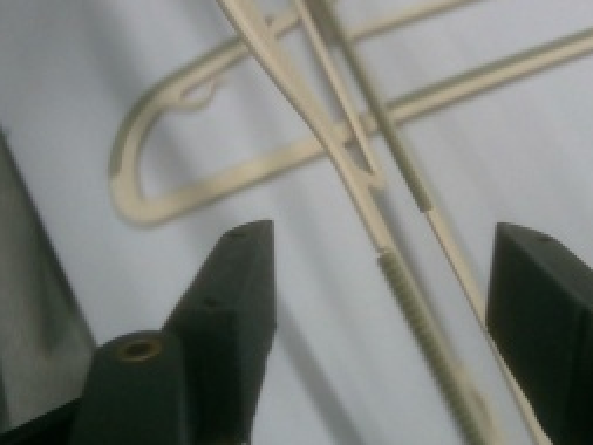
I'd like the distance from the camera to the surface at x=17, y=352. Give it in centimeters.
28.3 centimeters.
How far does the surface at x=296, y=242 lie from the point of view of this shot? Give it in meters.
0.255 meters.
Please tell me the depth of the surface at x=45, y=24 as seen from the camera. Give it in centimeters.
28.8 centimeters.
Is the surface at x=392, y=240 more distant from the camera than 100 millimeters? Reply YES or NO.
YES.
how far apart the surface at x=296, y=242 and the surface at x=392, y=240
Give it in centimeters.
4.9 centimeters.
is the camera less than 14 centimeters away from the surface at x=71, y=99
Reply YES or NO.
NO.
